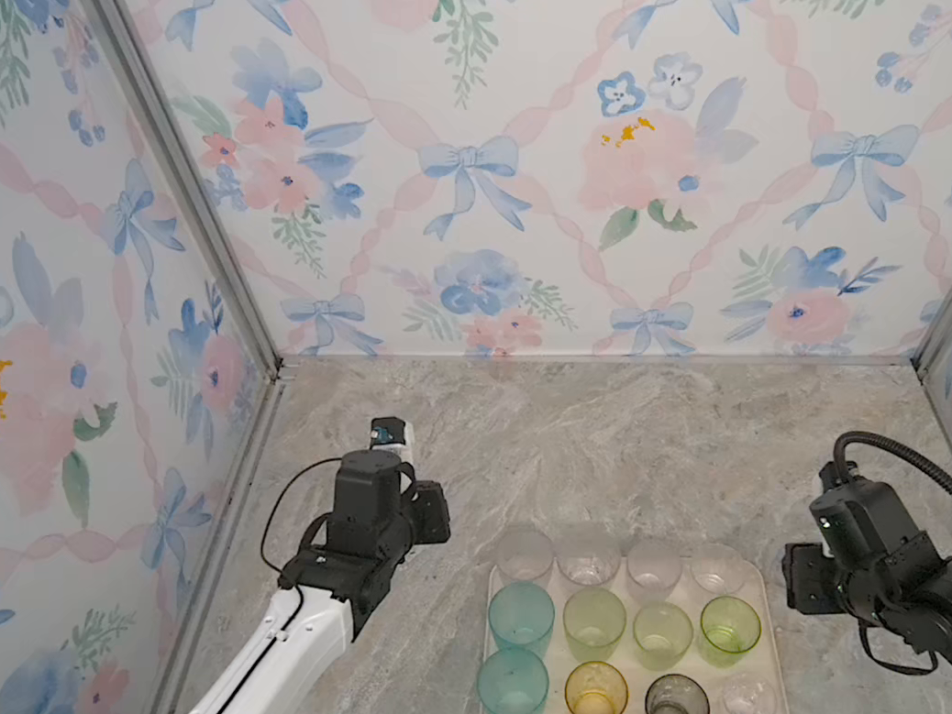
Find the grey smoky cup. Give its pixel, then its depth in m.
(677, 709), 0.848 m
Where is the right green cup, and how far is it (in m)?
(730, 625), 0.903 m
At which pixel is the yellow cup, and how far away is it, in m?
(596, 696), 0.854 m
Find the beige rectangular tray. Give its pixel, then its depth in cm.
(613, 674), 81.0 cm
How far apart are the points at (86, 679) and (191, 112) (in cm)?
73.2
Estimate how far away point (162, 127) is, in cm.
91.8
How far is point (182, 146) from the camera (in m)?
0.955
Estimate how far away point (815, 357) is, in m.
1.290
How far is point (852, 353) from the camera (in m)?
1.293
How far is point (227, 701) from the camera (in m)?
0.468
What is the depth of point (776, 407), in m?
1.185
